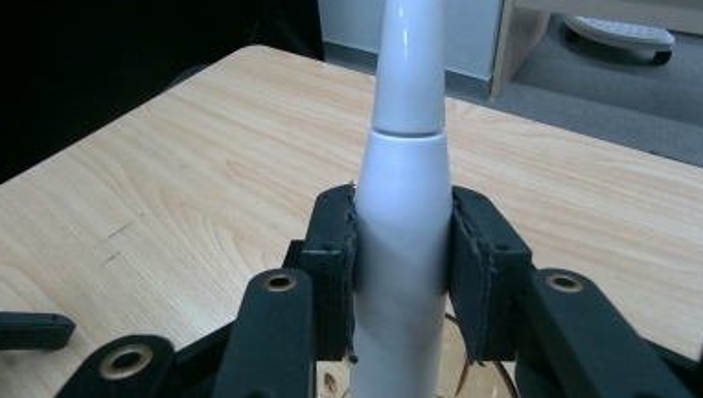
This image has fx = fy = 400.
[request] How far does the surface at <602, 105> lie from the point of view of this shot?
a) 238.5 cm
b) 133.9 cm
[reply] b
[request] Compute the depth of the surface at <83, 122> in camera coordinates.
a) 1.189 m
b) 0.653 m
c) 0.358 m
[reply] a
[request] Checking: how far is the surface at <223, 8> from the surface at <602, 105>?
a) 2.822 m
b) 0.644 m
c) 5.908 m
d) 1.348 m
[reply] d
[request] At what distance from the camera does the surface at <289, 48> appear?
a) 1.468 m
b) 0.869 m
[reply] a
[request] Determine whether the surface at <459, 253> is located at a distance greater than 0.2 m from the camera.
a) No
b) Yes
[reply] a
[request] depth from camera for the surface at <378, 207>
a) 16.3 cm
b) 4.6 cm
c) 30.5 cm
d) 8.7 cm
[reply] d
